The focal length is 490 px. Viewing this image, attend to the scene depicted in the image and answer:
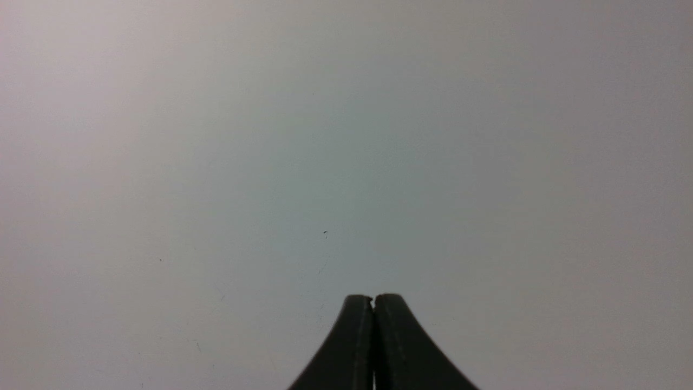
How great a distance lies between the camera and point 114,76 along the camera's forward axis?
0.377 m

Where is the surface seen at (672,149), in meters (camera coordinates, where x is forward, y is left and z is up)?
(0.338, -0.216, 0.037)

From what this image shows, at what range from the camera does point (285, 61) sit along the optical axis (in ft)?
1.200

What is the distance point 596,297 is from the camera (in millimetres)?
348

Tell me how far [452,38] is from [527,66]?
5.6cm

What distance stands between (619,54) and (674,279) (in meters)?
0.160

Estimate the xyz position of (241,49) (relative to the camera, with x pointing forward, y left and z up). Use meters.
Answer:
(0.368, 0.086, 0.115)

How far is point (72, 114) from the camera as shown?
15.05 inches

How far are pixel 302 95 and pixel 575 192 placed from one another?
8.21 inches

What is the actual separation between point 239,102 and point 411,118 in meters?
0.131

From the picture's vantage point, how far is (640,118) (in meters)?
0.339

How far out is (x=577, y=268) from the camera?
34.9cm

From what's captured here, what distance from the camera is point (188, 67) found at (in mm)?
373

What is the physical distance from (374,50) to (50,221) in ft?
0.942

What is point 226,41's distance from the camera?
14.50 inches

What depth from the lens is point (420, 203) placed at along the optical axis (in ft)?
1.192

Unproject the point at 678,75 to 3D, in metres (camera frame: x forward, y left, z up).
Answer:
(0.335, -0.219, 0.088)

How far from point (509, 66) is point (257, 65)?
7.22 inches
